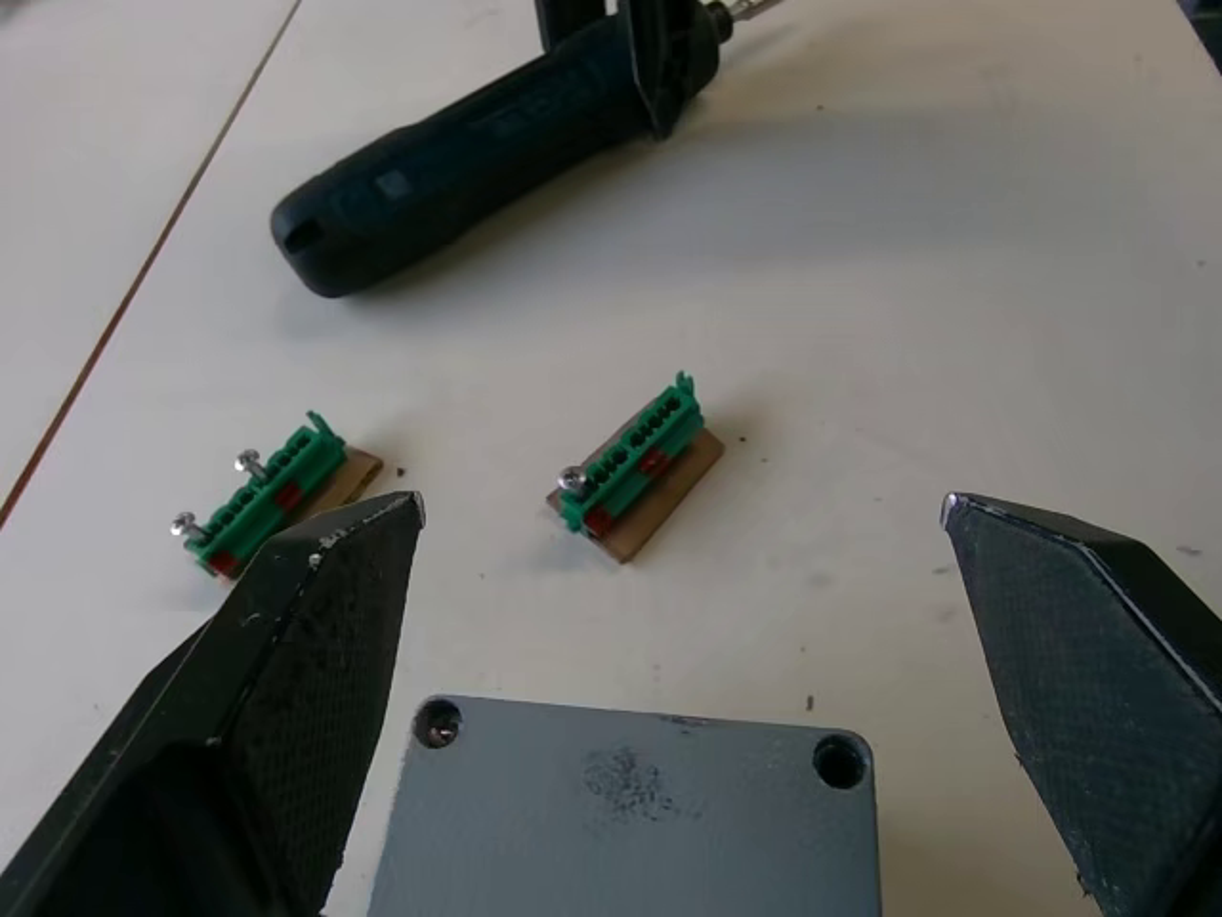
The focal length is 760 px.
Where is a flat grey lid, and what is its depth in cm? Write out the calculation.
Pixel: (629, 824)
Opposite edges: (392, 805), (875, 805)
Size in the image = 875 - 392 = 483 px
Actual size ≈ 7.1 cm
Depth = focal length * actual size / size in the image = 760 * 7.1 / 483 = 11.2 cm
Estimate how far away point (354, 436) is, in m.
0.222
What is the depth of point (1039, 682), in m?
0.080
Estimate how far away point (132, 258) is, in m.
0.278
